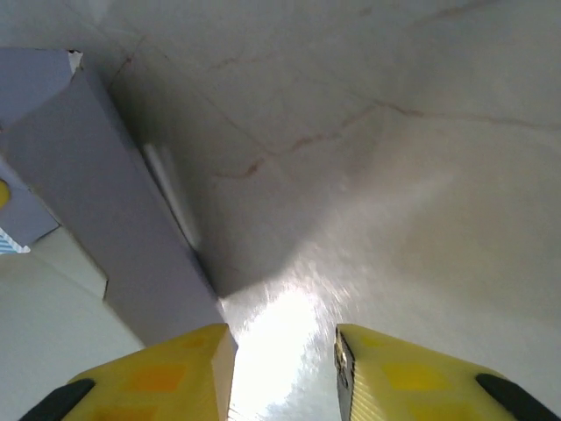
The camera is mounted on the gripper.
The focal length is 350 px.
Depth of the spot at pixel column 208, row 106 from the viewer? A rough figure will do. 4 inches
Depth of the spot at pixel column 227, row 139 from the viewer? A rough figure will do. 4 inches
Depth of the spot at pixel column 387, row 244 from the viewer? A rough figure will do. 4 inches
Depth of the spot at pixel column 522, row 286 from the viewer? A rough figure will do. 3 inches
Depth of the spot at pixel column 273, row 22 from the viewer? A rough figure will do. 3 inches
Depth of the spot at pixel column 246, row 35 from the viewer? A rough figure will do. 3 inches
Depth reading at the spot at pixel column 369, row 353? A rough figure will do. 3 inches
